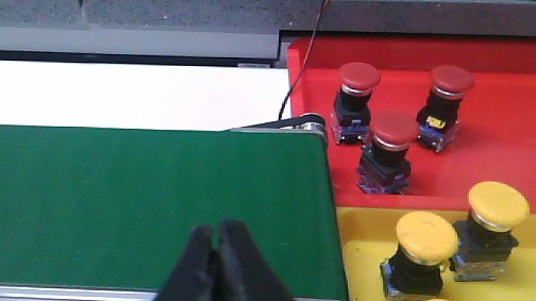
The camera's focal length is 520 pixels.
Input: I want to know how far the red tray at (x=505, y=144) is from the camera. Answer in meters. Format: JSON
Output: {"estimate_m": 0.507}
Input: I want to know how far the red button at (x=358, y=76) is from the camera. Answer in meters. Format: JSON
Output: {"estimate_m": 0.470}
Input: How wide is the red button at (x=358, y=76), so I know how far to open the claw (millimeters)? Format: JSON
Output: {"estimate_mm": 35}
